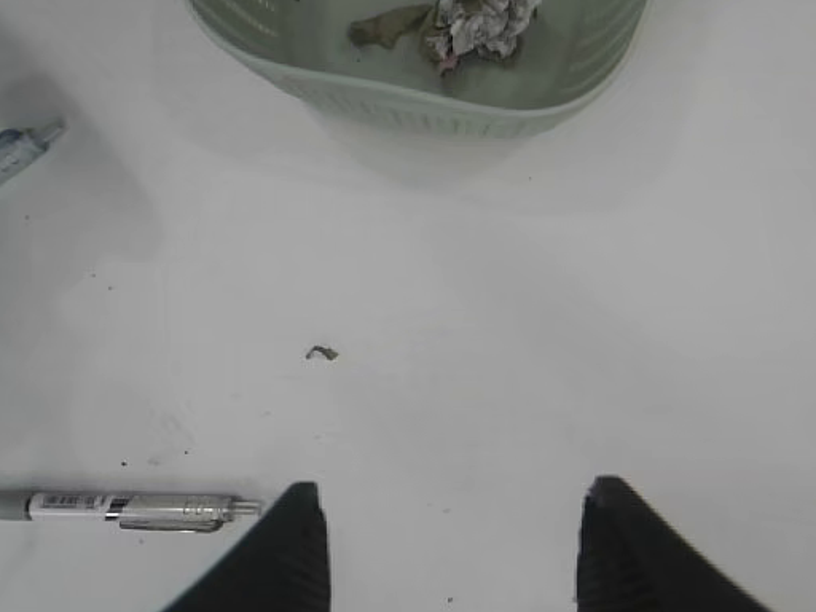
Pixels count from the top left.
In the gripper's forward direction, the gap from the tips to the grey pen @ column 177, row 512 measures 0.175 m.
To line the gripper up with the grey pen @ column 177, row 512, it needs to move 0.111 m to the left.
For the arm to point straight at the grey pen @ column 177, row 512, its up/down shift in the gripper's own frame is 0.131 m down.
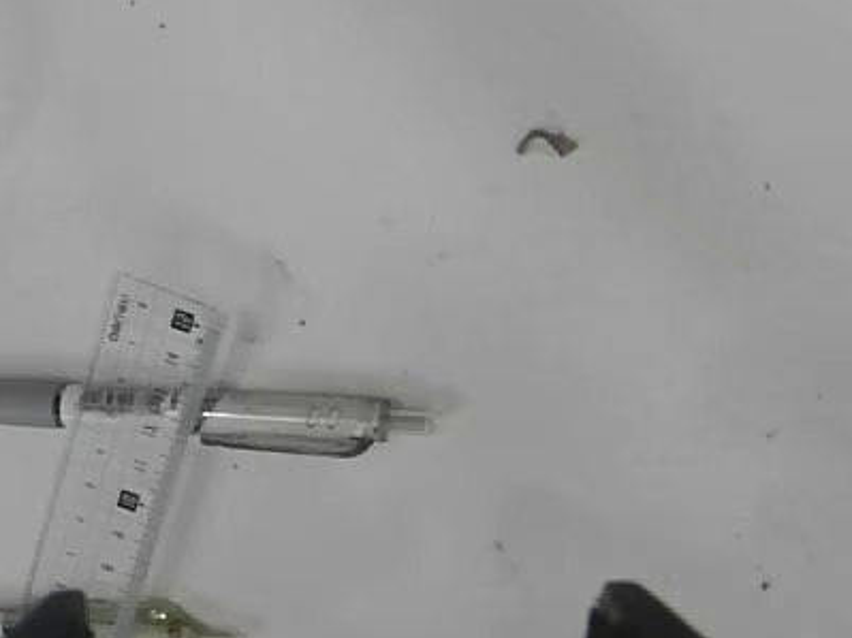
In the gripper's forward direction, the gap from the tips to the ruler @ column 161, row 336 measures 0.152 m.
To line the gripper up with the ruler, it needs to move 0.041 m to the left.
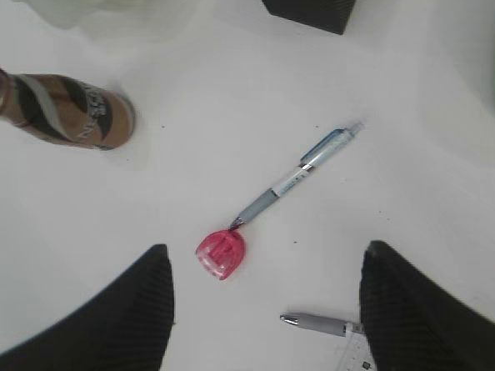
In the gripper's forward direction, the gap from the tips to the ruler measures 0.132 m.
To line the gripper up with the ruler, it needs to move 0.075 m to the right.
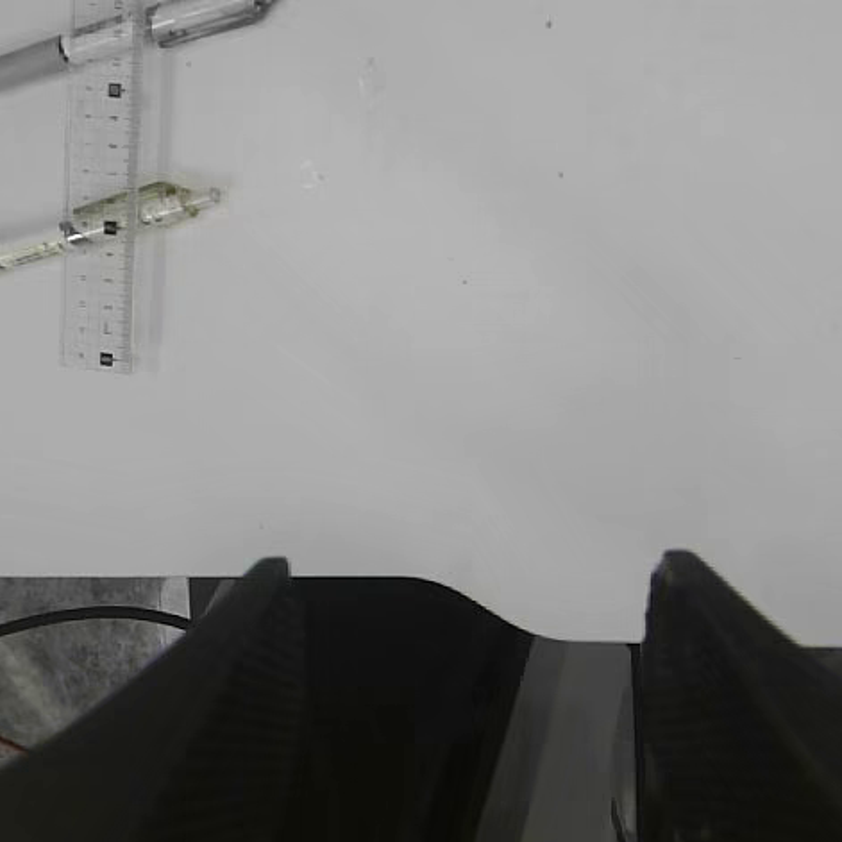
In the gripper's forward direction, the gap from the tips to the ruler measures 0.245 m.
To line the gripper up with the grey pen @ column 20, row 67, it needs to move 0.164 m to the left.
